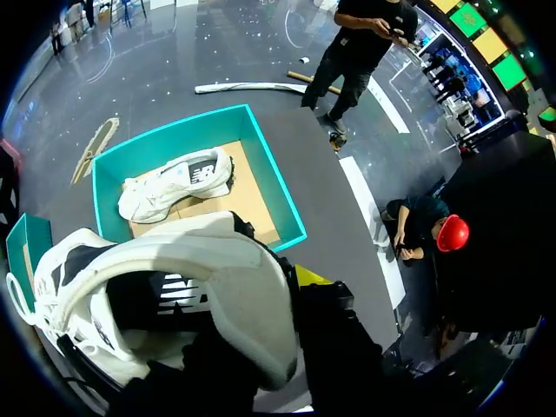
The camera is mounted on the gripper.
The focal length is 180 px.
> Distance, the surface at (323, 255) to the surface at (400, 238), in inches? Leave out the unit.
37.7
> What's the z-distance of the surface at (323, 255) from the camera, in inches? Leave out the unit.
18.7
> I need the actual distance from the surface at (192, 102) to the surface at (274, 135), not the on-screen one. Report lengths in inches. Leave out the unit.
51.3
